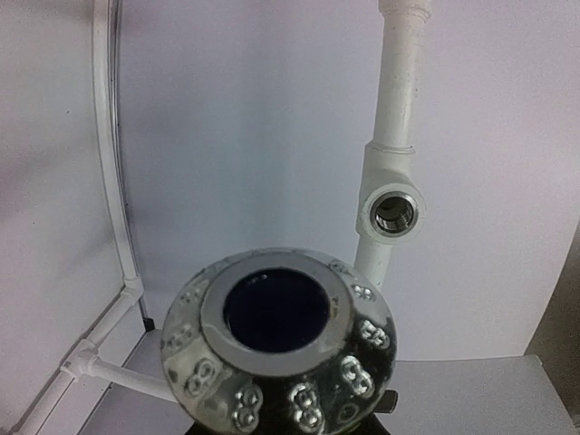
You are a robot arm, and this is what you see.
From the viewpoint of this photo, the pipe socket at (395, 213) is 6.8 inches away.
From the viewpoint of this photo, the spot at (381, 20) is 15.3 inches away.
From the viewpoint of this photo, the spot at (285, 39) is 16.5 inches away.
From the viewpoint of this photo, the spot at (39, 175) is 12.1 inches away.
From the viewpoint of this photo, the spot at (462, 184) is 18.3 inches away.
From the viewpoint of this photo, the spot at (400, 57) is 6.2 inches away.
